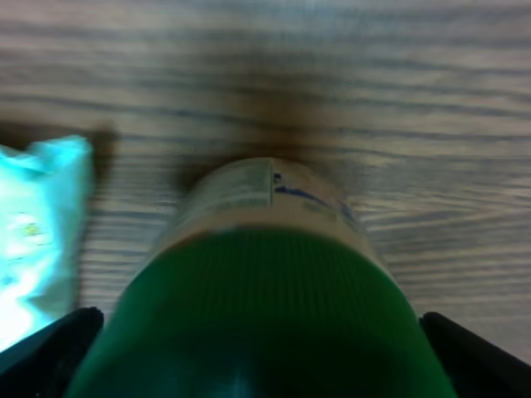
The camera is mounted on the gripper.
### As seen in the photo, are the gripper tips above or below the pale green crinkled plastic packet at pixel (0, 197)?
below

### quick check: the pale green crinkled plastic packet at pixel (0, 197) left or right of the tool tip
left

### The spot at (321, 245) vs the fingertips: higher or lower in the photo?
higher

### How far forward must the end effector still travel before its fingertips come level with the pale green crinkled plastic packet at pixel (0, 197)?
1.9cm

